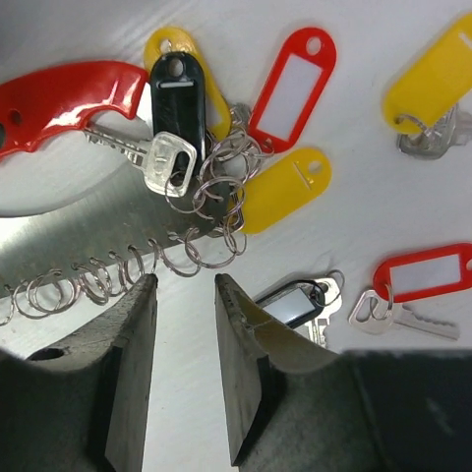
[request] After a horizontal flip of the picture, would the yellow tag at (471, 46) sit further to the right or left than the yellow key at (301, 176)?
[reply] Left
[request] Seen from the camera, does reaching the silver key at (154, 156) from its right put the hand between the yellow key at (301, 176) and the silver key at (154, 156)?
[reply] Yes
[request] In the camera image, which way does the gripper travel when it goes straight from the yellow tag at (471, 46) over to the silver key at (154, 156): right or left?
[reply] Left
